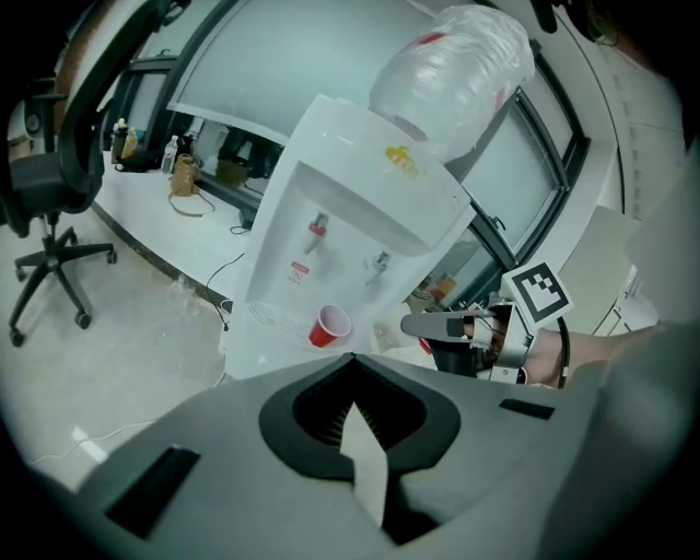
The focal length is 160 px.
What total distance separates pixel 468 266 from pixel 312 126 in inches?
54.92

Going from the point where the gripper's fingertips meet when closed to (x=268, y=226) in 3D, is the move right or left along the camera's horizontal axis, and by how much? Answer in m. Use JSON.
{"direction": "left", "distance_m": 0.138}

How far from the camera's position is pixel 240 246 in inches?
22.57

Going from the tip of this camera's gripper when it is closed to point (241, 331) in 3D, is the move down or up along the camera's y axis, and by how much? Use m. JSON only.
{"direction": "down", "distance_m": 0.084}

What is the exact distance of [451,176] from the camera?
0.652 feet

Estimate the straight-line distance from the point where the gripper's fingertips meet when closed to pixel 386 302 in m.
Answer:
0.225

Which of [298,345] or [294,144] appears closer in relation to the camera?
[294,144]

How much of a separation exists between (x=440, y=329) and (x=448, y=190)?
0.199m

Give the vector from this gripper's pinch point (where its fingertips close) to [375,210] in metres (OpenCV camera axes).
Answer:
(0.030, -0.157, 0.130)

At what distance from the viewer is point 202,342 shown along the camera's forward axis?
1.739ft

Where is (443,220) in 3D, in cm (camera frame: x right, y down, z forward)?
(14.5, -9.0, 23.1)

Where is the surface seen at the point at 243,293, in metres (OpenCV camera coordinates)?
(-0.219, 0.032, 0.302)

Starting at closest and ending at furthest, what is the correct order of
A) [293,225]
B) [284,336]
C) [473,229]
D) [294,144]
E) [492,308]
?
[492,308], [294,144], [293,225], [284,336], [473,229]

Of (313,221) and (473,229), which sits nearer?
(313,221)

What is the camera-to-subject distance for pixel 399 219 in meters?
0.231

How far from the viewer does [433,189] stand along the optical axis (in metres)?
0.208

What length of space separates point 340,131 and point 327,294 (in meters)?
0.284

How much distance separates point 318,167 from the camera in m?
0.195

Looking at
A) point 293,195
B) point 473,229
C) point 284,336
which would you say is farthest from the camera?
point 473,229

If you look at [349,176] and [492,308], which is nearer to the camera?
[492,308]

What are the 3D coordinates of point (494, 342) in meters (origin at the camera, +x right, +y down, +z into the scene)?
(0.155, 0.070, 0.137)

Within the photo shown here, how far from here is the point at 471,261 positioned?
112.1 cm

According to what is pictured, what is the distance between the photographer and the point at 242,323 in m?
0.345

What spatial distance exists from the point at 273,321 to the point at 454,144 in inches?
19.67

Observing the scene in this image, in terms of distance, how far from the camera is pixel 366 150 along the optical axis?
18.4cm

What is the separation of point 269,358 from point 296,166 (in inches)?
18.44

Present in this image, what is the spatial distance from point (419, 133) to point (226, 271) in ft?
2.536
